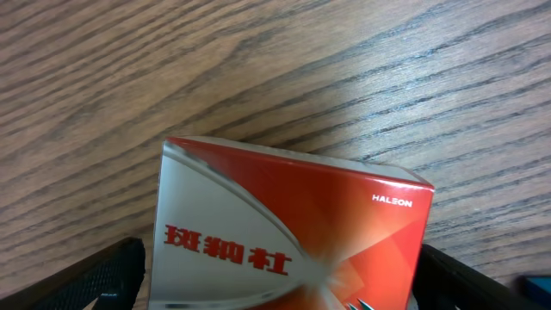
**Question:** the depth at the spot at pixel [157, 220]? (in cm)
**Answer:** 7.9

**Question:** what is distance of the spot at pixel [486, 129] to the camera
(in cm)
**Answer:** 9.1

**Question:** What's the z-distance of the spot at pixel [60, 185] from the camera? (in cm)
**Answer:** 11.8

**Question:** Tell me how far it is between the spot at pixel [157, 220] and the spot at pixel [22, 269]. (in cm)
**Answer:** 9.9

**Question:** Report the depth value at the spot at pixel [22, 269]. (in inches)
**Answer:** 5.0

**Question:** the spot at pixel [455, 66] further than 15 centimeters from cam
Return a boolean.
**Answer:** false

